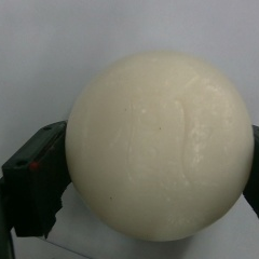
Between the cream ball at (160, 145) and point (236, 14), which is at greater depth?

point (236, 14)

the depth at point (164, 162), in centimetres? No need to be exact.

roughly 7 cm

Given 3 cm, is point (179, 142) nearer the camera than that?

no

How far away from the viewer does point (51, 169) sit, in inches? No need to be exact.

roughly 3 in

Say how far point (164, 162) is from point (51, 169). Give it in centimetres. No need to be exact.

roughly 4 cm

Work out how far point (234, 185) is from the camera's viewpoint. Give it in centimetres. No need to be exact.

roughly 7 cm

